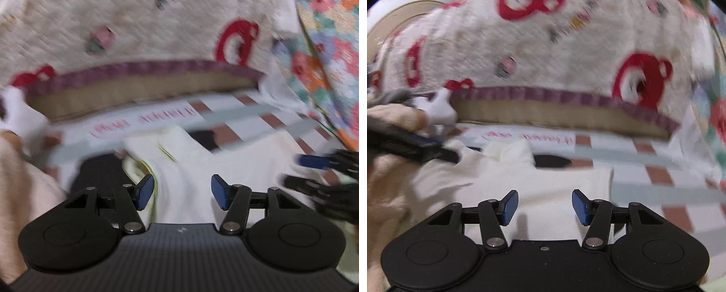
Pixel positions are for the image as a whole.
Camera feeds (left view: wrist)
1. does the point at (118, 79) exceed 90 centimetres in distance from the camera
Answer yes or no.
no
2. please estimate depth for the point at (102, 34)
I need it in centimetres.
Approximately 32 centimetres.
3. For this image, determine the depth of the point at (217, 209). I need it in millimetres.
I'd say 225 millimetres.
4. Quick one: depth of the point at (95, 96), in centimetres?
42 centimetres.
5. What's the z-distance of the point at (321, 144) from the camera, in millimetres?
I'd say 395 millimetres.
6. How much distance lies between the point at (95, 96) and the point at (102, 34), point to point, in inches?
Roughly 7 inches in a straight line.
